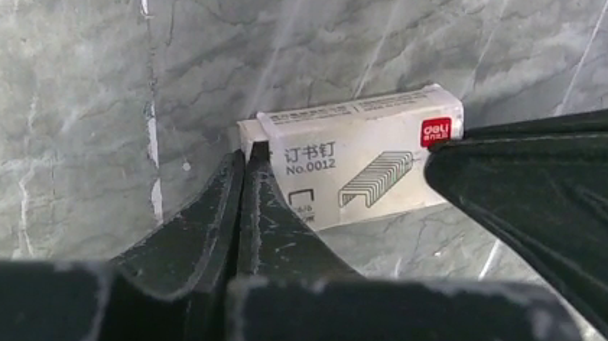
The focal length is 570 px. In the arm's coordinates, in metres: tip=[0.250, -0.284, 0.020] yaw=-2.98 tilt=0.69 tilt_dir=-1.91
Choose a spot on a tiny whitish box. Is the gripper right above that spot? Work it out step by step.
Tiny whitish box: at (367, 166)
Where the gripper would land: (238, 156)
Gap right in the picture ~ 0.031 m
Gap up in the picture ~ -0.001 m
Picture right, in the arm's axes = (cos(yaw), sin(yaw)) = (cos(-2.98), sin(-2.98)) = (-0.987, -0.161)
Picture up, in the arm's axes = (-sin(yaw), cos(yaw)) = (0.161, -0.987)
Move = gap right * picture right + gap up * picture up = 0.031 * (-0.987, -0.161) + (-0.001) * (0.161, -0.987) = (-0.031, -0.004) m
New position = tip + move = (0.250, -0.284) + (-0.031, -0.004) = (0.219, -0.288) m
Length of the move = sqrt((-0.031)**2 + (-0.004)**2) = 0.031 m
Lined up (within 0.02 m)? 0.031 >= 0.02, so no
